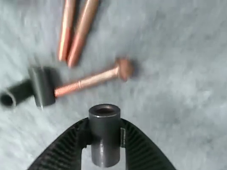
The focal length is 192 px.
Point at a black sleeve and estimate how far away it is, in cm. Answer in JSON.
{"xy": [105, 135], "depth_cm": 12.2}
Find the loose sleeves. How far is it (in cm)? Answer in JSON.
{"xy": [40, 87], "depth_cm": 15.9}
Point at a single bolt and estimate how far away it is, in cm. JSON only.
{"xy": [92, 79], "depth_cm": 15.7}
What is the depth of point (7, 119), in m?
0.187
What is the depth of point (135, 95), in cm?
16.5
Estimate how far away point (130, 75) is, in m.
0.159
